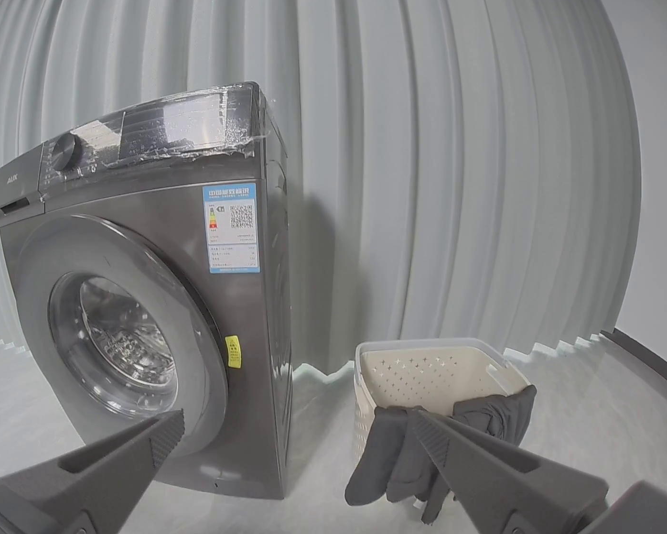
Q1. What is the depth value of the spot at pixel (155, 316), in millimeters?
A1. 282 mm

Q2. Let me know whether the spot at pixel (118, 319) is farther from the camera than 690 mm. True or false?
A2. False

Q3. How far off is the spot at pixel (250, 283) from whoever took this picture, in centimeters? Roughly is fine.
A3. 31 cm

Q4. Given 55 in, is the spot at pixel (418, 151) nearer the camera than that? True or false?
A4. True

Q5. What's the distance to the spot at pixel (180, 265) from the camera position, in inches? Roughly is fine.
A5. 11 in

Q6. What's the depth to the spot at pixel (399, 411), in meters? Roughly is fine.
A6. 0.38 m

